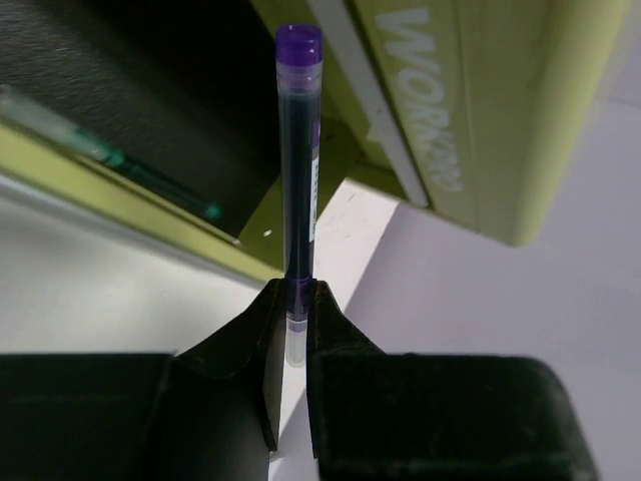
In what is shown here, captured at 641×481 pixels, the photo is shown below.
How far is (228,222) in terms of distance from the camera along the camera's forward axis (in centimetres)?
30.0

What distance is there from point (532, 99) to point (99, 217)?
15.3cm

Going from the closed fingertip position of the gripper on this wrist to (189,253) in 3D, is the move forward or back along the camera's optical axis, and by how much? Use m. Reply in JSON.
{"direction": "forward", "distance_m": 0.048}

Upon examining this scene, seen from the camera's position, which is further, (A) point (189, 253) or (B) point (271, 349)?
(A) point (189, 253)

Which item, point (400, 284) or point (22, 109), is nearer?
point (22, 109)

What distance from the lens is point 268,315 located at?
10.4 centimetres

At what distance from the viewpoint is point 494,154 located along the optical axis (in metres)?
0.152

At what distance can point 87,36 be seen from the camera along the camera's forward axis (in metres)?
0.171

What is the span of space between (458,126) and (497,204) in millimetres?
73

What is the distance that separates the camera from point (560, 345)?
541 mm

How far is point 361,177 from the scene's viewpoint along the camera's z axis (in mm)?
305

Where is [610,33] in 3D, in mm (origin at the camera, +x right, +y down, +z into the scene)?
(67, -48, 88)

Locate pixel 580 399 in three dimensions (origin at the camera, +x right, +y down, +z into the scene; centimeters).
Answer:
(35.8, 20.7, 52.0)

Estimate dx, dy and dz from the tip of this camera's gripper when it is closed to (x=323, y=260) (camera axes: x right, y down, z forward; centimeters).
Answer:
(1.8, 0.3, 35.1)

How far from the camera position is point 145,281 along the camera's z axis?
279 mm

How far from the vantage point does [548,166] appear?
0.151 m

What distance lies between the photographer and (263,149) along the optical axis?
29.5 centimetres

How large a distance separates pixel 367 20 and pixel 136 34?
13.0 centimetres

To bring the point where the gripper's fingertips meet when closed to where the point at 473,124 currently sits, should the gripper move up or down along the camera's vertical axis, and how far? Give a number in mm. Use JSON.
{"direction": "up", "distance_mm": 59}

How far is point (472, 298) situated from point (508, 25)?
56.6 cm

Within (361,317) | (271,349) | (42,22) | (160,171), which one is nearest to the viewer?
(271,349)

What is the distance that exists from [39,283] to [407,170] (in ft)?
0.708

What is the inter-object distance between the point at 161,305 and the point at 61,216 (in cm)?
11.0

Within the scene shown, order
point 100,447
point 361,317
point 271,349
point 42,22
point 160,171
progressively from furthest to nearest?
point 361,317 > point 160,171 > point 42,22 > point 271,349 > point 100,447

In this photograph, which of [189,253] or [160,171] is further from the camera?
[160,171]

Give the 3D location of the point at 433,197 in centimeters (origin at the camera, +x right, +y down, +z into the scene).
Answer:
(7.5, -2.9, 24.4)

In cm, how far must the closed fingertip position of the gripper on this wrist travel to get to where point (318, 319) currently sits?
4.9
